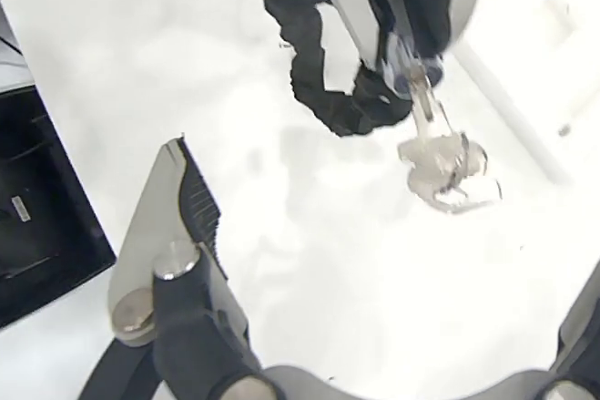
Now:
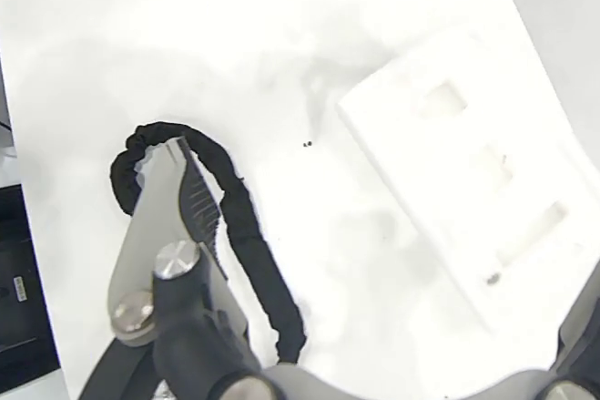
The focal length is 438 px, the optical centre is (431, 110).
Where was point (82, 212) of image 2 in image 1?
[109, 94]
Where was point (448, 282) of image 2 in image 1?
[514, 140]
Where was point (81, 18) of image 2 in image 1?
out of view
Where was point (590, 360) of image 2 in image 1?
on the gripper
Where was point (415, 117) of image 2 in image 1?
out of view
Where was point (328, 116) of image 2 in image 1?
out of view
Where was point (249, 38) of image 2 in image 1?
out of view
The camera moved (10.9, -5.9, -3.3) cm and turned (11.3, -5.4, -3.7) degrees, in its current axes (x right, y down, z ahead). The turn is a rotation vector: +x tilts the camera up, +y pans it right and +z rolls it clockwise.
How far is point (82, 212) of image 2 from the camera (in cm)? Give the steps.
Match in image 1: (109, 94)
Lens distortion: too large to triangulate
Estimated depth ~ 42.9 cm
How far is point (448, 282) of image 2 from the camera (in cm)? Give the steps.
Match in image 1: (514, 140)
Lens distortion: small
Without the rotation = (514, 140) rotated by (-11.3, 5.4, 3.7) degrees = (556, 238)
Disparity in x = 556 - 448 = 108 px
Pixels from centre = 556 - 431 = 125 px
Depth = (focal length * move right - pixels from centre * move ahead) / disparity = (438 * 10.9 - 125 * (-3.3)) / 108 = (4774.2 - (-412.5)) / 108 = 5186.7 / 108 = 48.0 cm
